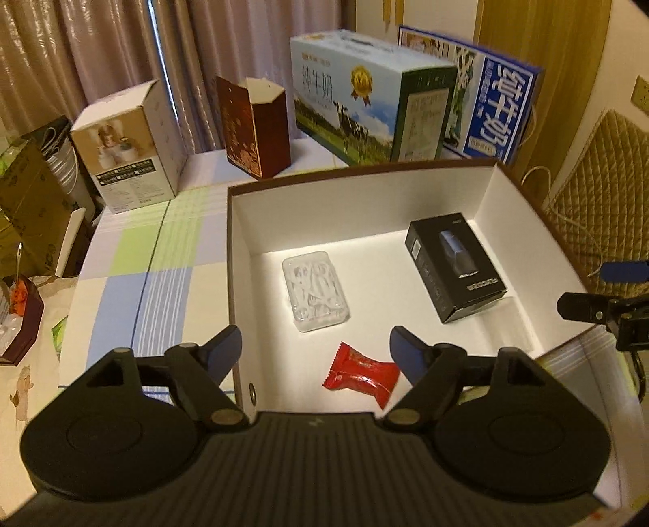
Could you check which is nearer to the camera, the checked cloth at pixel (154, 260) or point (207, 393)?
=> point (207, 393)
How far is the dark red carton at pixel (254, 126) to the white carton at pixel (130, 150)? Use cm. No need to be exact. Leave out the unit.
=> 19
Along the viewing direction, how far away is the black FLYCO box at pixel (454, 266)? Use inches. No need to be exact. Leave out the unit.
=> 12
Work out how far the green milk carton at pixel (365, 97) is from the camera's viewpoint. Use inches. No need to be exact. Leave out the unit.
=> 15
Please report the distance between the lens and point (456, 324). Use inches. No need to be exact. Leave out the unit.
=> 13
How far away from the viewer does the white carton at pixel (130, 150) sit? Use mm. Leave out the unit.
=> 368
